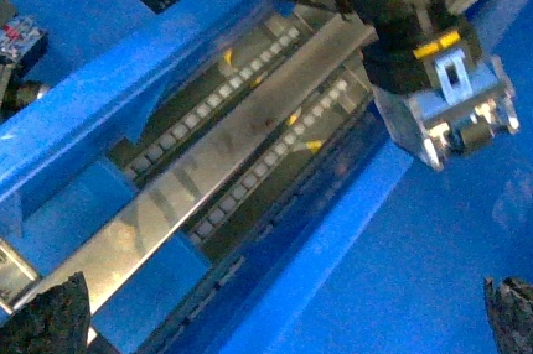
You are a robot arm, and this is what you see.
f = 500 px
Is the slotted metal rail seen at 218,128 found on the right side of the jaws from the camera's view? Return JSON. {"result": false}
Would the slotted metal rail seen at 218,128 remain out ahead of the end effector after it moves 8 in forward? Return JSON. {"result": true}
